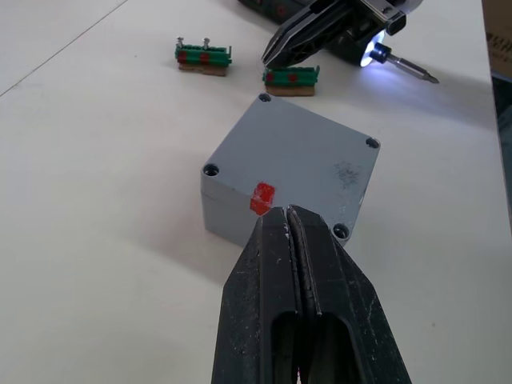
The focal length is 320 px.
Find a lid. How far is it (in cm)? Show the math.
Position in the image: (307, 155)
Edges: (223, 141), (365, 189)
Size in pixels = √((365 - 223)² + (189 - 141)²) = 150 px
Physical size ≈ 7.3 cm
Depth = focal length × physical size / size in pixels = 320 × 7.3 / 150 = 15.6 cm
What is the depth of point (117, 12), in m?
0.304
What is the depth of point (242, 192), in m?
0.141
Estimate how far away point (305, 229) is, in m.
0.076
